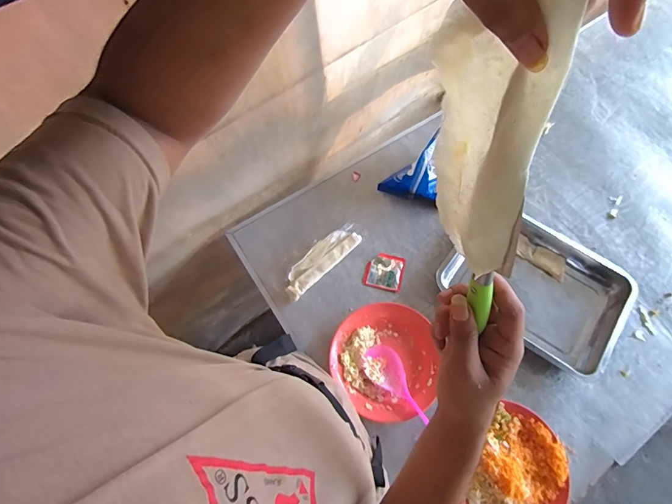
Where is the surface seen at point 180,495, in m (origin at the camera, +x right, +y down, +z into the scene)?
(-0.083, 0.131, 0.212)

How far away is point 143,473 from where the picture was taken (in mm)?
205

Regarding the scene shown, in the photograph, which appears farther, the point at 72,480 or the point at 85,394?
the point at 85,394

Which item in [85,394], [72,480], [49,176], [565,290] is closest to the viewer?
[72,480]

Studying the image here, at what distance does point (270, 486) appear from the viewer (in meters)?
0.276

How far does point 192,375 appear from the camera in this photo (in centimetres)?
31.5

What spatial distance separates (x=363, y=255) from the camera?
82.1cm

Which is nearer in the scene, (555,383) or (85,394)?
(85,394)

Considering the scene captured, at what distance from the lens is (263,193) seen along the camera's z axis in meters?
0.854

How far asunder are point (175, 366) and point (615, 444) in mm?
747

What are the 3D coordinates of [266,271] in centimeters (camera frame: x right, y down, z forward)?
(-14.3, 4.1, 80.7)

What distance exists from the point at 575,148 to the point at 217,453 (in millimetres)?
982

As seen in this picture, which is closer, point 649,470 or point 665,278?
point 665,278

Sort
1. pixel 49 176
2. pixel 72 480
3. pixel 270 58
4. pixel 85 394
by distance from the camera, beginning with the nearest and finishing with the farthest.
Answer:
pixel 72 480 → pixel 85 394 → pixel 49 176 → pixel 270 58

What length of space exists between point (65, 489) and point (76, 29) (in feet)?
1.401

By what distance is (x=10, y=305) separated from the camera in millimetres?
217

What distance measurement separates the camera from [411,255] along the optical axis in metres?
0.823

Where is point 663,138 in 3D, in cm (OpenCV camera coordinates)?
(78.8, -27.3, 86.6)

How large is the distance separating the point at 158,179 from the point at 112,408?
0.536ft

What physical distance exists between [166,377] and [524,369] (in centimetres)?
65.4

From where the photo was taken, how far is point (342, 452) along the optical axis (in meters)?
0.391

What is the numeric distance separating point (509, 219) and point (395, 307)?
1.763ft

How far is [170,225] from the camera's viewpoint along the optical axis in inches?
28.88
